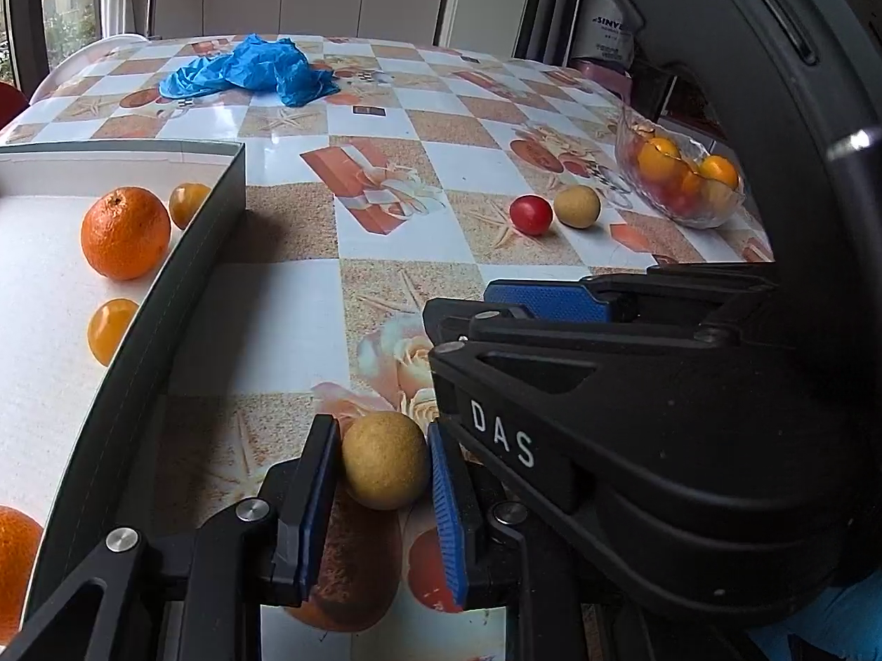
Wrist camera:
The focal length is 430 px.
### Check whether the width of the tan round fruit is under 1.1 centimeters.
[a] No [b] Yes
a

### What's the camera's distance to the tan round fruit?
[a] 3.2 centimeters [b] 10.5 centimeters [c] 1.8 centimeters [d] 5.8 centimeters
b

